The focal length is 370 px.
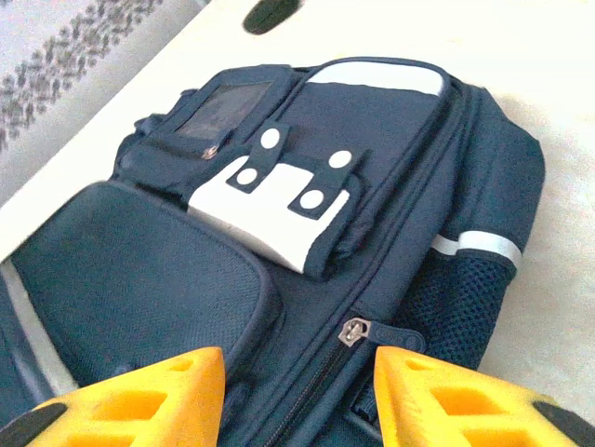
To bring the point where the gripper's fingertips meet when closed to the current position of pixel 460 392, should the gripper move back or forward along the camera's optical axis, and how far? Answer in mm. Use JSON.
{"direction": "back", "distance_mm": 22}

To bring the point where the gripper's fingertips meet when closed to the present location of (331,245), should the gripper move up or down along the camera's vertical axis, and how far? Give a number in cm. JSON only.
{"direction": "up", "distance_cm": 2.6}

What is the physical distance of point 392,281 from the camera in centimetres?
19.0

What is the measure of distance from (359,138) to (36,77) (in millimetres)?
618

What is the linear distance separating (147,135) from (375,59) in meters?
0.224

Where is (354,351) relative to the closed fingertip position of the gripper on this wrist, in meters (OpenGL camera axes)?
(0.027, -0.025, -0.084)

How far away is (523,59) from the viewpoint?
0.335 meters

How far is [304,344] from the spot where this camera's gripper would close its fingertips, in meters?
0.084

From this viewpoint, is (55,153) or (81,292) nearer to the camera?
(81,292)

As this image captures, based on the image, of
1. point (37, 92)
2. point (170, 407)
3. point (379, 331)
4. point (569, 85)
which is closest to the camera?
point (170, 407)

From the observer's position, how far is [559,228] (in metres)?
0.246

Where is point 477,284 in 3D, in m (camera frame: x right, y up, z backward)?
(0.092, -0.029, -0.186)

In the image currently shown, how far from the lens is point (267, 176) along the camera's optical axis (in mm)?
251

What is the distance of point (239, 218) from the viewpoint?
0.768 feet

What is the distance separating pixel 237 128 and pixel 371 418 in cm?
23.7

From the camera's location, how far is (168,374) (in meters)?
0.075

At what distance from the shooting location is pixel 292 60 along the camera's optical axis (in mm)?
479

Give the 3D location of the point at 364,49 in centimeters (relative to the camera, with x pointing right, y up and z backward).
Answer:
(8.0, 21.1, -43.4)

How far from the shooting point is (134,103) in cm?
58.5

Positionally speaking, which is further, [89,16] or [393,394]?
[89,16]

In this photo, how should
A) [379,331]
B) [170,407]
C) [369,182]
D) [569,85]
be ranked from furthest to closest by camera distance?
[569,85] → [369,182] → [379,331] → [170,407]

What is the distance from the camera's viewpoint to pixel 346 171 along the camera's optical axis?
0.225 m

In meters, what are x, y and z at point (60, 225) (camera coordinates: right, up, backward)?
(-0.186, 0.001, -0.285)

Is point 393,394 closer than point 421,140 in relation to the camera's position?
Yes

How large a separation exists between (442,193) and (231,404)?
15.8cm

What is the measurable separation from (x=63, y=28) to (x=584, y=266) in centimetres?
76.5

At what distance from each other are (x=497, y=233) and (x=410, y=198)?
49mm
